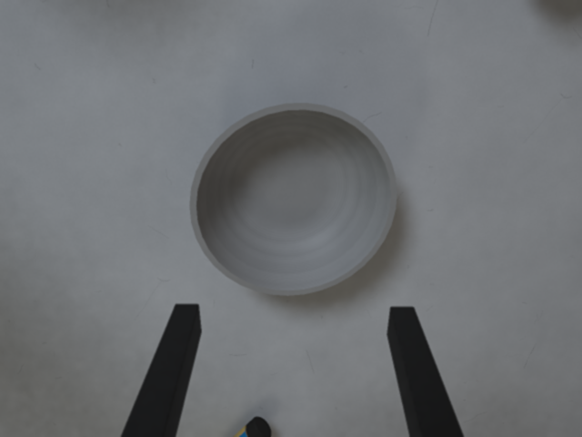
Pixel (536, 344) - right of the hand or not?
Yes
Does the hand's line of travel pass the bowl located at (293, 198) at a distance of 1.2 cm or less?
No
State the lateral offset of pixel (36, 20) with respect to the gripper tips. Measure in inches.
4.3 in to the left, roughly.
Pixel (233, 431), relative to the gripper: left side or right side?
Left, I think.
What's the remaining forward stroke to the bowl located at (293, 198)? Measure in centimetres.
Approx. 12.9 cm.
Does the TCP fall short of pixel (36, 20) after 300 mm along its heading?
No
